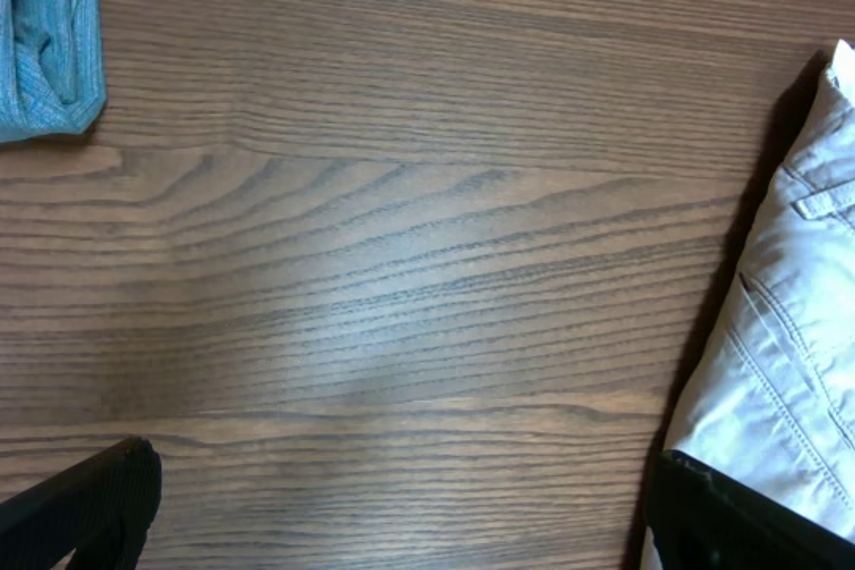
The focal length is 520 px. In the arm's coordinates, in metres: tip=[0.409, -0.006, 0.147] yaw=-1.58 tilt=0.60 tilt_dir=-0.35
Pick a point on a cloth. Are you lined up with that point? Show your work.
Cloth: pixel (794, 406)
Spot straight below the gripper: (332, 390)
Error right in the image ~ 0.231 m
Error up in the image ~ -0.009 m
Image right, in the arm's axes = (cos(yaw), sin(yaw)) = (cos(-1.58), sin(-1.58)) = (-0.009, -1.000)
Image up, in the arm's axes = (-sin(yaw), cos(yaw)) = (1.000, -0.009)
Move = error right * image right + error up * image up = 0.231 * (-0.009, -1.000) + (-0.009) * (1.000, -0.009) = (-0.011, -0.231) m
Goal = tip + move = (0.409, -0.006) + (-0.011, -0.231) = (0.398, -0.237) m
Length of the move = sqrt((-0.011)**2 + (-0.231)**2) = 0.231 m
Lined up (within 0.02 m)? 0.231 >= 0.02, so no
